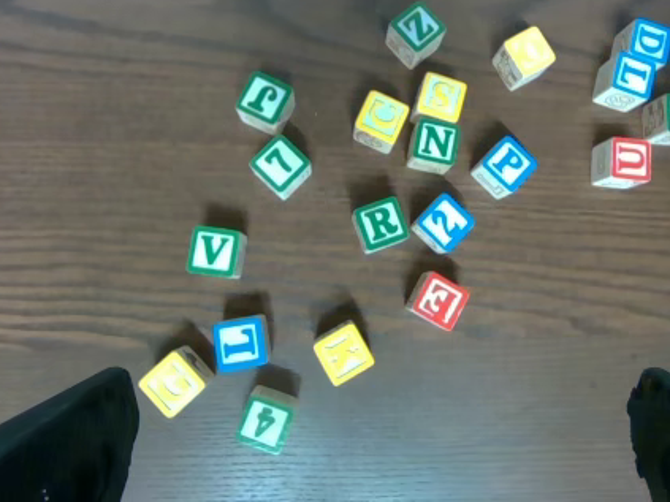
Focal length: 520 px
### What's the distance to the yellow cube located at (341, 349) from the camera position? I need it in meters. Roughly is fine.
0.33

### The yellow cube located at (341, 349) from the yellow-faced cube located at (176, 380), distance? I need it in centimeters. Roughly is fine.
10

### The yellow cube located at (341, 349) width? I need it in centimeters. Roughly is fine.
3

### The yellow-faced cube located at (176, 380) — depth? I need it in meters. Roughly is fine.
0.32

